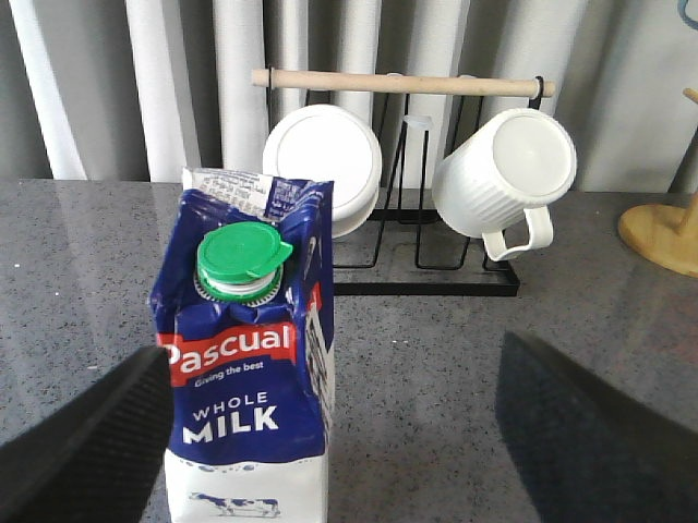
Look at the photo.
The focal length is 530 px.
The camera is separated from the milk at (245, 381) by 20.0 cm.
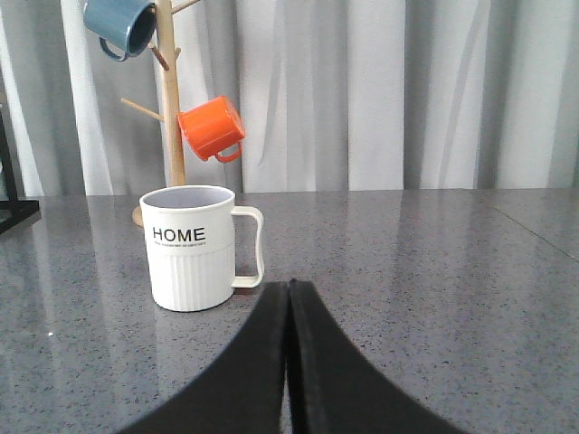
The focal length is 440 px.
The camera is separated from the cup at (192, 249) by 37.4 cm.
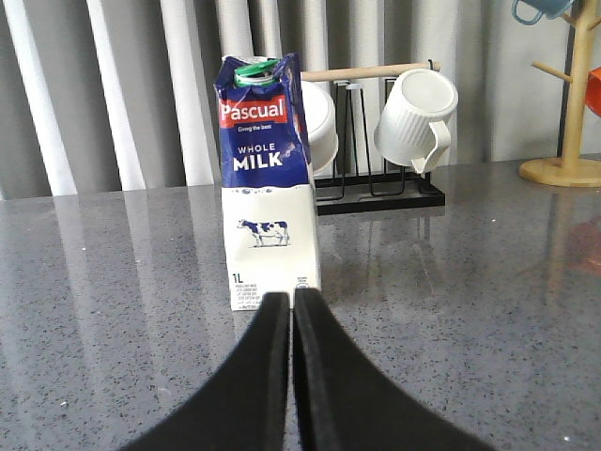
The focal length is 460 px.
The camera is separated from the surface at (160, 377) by 31.3 cm.
